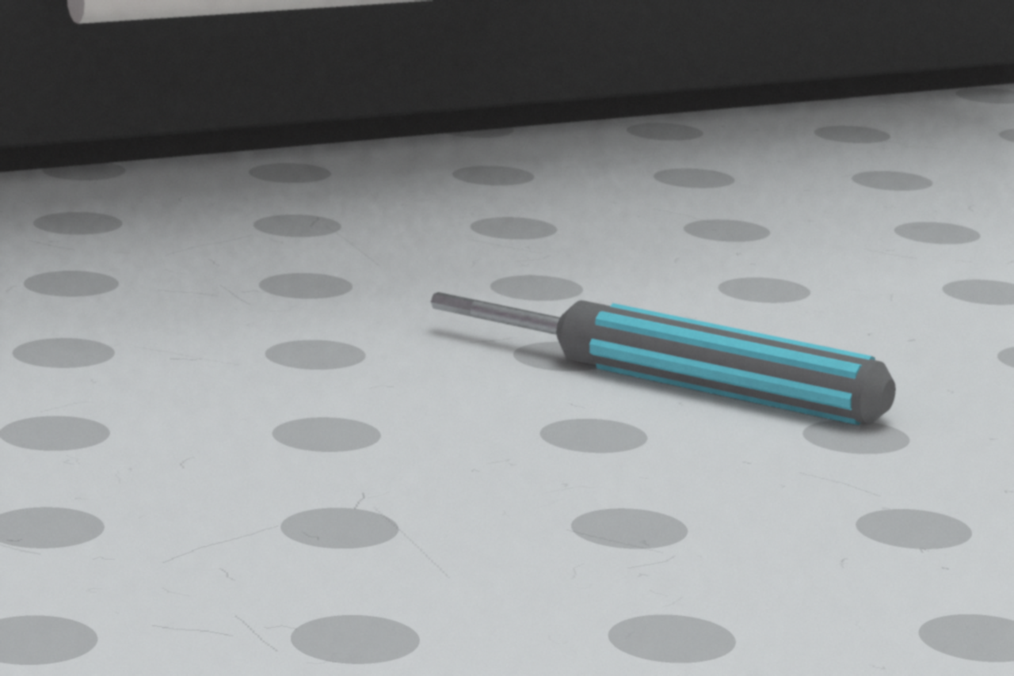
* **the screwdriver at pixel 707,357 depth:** 64 centimeters.
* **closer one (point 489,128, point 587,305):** Point 587,305.
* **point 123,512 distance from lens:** 56 centimeters.
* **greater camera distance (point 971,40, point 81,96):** Point 971,40.
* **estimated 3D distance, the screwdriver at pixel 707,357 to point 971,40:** 30 centimeters.
